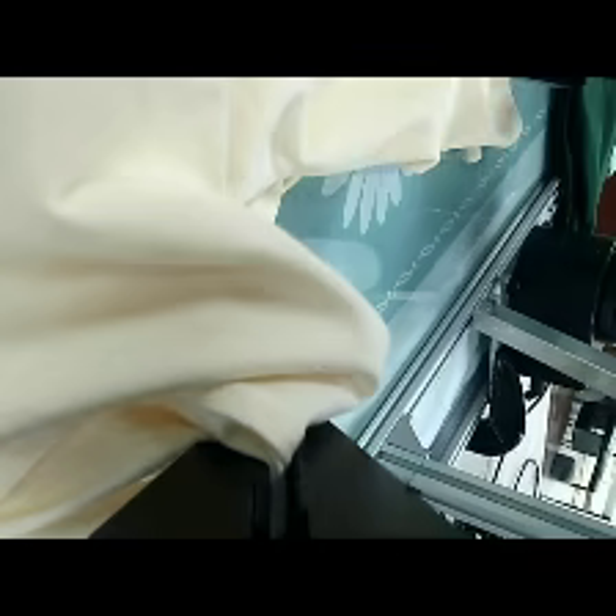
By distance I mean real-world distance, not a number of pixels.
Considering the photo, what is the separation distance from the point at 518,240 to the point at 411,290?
0.172m

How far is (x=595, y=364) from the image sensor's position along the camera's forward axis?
0.457 meters

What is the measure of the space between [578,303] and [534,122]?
17.0 centimetres

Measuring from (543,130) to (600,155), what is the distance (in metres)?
0.093

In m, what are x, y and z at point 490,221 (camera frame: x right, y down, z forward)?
(0.165, -0.079, 0.536)

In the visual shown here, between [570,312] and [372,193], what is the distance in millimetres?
234

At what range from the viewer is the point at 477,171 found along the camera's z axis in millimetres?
490

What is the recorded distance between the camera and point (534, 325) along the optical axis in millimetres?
500

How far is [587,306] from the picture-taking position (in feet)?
1.648

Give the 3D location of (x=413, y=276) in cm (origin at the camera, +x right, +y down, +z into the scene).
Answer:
(8.3, -2.8, 43.4)

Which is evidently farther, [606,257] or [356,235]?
[606,257]

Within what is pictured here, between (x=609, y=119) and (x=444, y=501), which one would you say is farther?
(x=609, y=119)

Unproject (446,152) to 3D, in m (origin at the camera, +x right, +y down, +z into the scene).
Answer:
(0.106, -0.110, 0.437)

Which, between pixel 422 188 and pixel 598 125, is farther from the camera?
pixel 598 125

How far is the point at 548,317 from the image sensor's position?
521 mm

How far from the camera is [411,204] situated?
1.347ft

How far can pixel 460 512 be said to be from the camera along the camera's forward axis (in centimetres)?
37.2

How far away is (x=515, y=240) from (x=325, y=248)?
27.9cm

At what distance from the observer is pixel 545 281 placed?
529mm

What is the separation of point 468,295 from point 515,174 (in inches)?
5.14

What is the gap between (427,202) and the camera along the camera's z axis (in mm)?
430
